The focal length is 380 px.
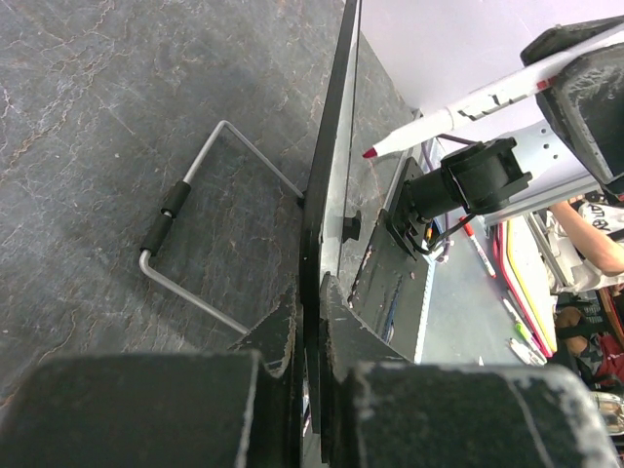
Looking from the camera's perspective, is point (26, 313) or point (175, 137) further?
point (175, 137)

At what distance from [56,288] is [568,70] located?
240mm

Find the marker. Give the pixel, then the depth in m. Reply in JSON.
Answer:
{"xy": [477, 97], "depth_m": 0.138}

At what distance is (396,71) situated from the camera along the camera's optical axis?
0.73 meters

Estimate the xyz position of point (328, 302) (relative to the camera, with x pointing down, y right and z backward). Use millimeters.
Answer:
(19, 3, -110)

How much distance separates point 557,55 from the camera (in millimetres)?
134

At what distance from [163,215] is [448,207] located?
39.2 centimetres

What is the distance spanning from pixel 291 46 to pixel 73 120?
0.31 m

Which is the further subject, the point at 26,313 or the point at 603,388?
the point at 603,388

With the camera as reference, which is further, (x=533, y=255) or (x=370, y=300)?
(x=533, y=255)

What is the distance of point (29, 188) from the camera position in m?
0.20

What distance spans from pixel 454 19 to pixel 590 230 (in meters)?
1.07

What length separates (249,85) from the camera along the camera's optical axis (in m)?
0.37

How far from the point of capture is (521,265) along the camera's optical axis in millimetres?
877

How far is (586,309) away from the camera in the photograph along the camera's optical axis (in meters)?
3.56

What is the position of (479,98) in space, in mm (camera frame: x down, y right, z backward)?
(-50, 59, -138)

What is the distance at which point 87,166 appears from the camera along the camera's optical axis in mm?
221

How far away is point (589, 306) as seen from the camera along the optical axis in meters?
3.54
